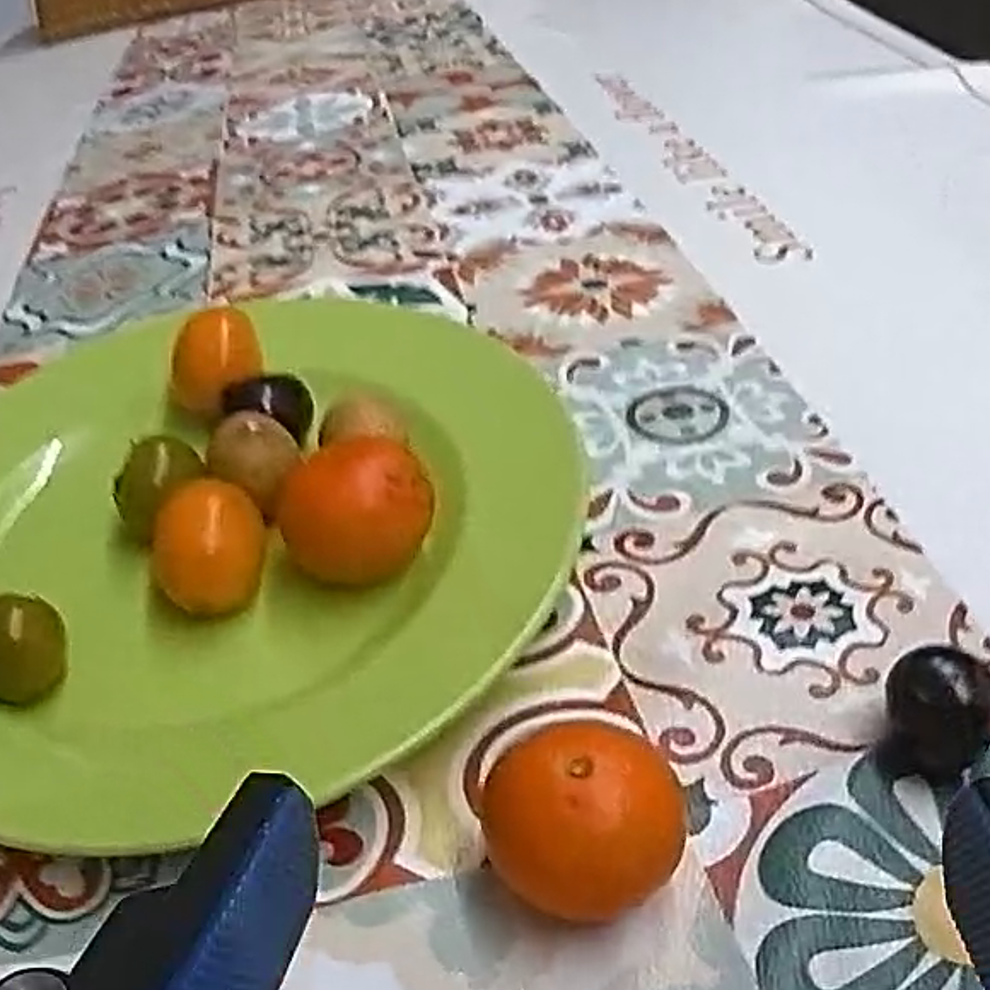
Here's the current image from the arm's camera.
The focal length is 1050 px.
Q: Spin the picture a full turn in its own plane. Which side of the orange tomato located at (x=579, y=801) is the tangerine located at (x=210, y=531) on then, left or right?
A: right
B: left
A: B
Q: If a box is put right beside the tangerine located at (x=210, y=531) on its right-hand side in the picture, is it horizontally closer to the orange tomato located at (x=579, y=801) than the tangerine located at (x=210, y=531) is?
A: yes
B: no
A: A
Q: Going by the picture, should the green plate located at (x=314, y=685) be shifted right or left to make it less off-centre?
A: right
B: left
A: A
